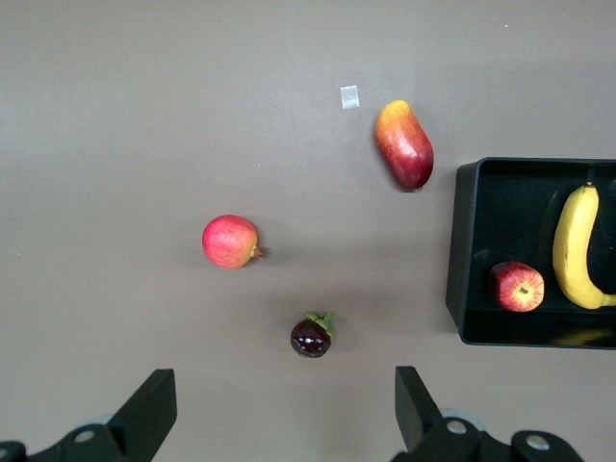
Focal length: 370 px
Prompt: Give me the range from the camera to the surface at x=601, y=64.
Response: about 499 millimetres

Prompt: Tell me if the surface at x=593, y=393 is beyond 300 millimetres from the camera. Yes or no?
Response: yes

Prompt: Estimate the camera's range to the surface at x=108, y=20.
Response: about 523 millimetres

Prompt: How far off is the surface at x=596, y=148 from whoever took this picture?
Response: about 522 millimetres

